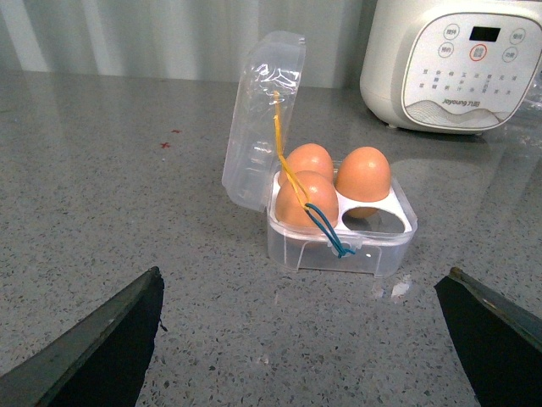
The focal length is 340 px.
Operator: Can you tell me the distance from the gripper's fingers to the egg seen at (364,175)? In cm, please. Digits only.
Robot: 16.7
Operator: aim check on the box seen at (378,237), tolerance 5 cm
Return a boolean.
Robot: false
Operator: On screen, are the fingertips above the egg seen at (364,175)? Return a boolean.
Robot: false
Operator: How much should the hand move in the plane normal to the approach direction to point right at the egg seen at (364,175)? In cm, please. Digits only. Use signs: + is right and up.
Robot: 6.1, -3.5
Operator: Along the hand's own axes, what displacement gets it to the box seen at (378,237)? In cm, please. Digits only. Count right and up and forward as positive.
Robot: 5.9, -5.2, 9.6
